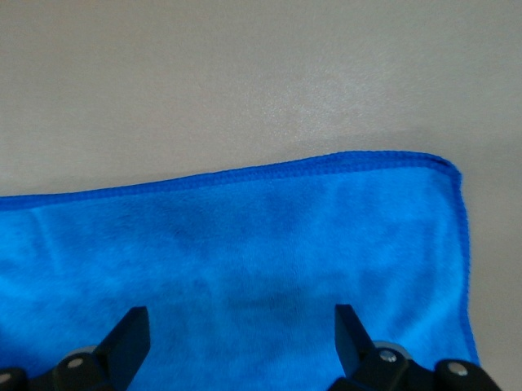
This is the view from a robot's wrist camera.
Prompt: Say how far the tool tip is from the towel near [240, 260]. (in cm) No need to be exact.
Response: The gap from the gripper tips to the towel near [240, 260] is around 3 cm.

